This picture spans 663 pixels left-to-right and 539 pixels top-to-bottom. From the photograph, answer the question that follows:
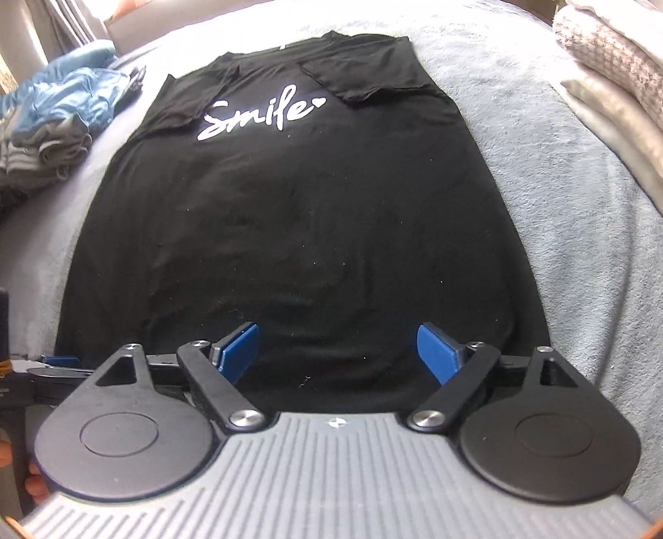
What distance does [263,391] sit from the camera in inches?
8.28

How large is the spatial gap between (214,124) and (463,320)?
384 millimetres

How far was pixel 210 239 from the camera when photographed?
0.29m

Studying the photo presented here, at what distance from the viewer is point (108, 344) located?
253 mm

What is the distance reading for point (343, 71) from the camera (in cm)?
39.9

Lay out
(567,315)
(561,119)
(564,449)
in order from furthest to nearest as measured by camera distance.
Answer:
1. (561,119)
2. (567,315)
3. (564,449)

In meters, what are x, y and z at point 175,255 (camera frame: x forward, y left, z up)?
(0.288, 0.160, 0.002)

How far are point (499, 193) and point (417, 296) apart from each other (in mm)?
132

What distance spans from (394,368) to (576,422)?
0.535ft

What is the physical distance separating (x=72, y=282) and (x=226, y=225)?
0.24 m

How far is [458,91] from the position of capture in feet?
1.16

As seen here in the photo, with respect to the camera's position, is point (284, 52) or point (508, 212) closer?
point (508, 212)

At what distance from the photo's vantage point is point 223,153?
34.5cm

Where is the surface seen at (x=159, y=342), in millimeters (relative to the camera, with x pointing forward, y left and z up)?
(250, 162, -79)

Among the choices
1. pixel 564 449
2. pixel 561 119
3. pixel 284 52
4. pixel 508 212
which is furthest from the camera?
pixel 284 52

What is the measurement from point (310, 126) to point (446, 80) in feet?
0.69

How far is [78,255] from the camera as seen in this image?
12.28 inches

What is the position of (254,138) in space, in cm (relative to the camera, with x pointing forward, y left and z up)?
(35.0, 9.6, 14.3)

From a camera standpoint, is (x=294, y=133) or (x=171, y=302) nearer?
(x=171, y=302)

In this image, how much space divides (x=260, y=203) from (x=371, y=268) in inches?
5.16

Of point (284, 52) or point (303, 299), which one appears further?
point (284, 52)

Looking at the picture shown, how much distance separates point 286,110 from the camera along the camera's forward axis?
1.209ft

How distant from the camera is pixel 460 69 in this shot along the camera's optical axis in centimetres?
38.1
